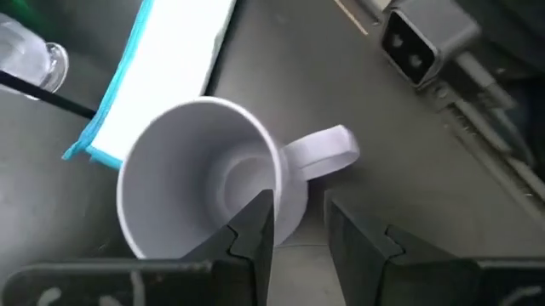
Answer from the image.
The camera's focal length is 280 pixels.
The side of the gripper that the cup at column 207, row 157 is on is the left.
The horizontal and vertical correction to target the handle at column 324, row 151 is 1.2 centimetres right and 1.5 centimetres up.
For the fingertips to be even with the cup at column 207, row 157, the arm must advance 8.3 centimetres.
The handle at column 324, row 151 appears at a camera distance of 12.4 centimetres.
